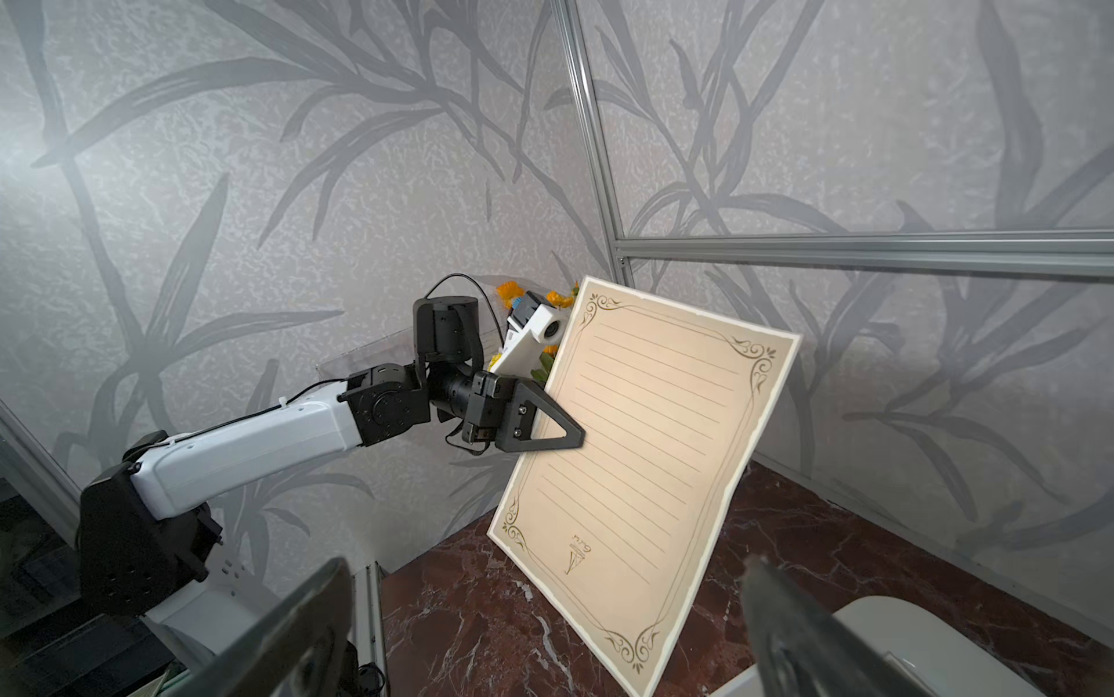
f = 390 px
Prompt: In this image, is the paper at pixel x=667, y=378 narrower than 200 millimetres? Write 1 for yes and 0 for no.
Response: 1

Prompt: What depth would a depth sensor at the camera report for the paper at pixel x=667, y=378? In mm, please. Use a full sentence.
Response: Seen from the camera, the paper at pixel x=667, y=378 lies at a depth of 308 millimetres.

